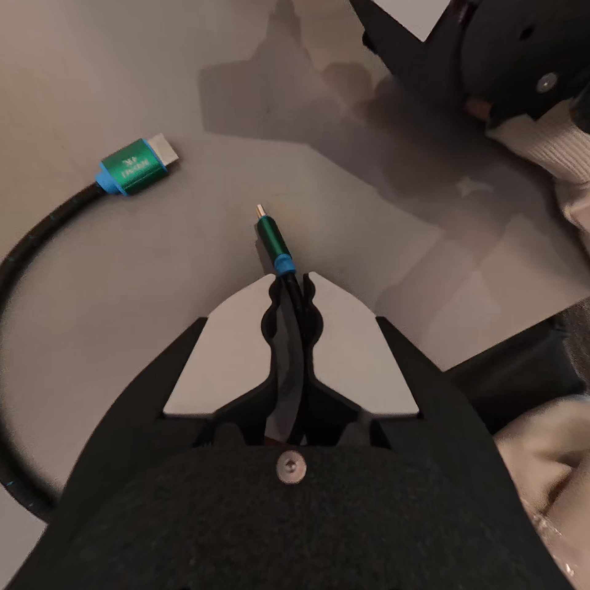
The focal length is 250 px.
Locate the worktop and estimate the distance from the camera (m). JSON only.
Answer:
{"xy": [112, 80], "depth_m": 0.145}

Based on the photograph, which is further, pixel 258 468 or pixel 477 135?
pixel 477 135

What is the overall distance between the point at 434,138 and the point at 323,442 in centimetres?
21.2

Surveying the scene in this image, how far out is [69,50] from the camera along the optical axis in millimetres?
144

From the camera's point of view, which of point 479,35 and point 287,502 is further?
point 479,35

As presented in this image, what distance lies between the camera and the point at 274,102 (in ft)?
0.52

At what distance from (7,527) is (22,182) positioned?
17.1cm

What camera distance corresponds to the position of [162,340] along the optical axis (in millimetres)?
135

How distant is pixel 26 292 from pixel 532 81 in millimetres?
253

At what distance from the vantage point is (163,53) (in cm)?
15.1

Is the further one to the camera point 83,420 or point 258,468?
point 83,420

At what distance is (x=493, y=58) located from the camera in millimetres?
101

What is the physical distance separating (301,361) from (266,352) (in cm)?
6.9

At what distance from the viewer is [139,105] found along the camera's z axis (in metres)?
0.15

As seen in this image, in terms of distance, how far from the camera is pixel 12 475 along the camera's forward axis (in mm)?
117

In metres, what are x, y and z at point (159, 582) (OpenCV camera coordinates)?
(-0.020, 0.042, 0.036)

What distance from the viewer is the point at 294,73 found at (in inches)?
6.39

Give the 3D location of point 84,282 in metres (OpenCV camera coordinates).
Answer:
(-0.112, -0.007, 0.132)
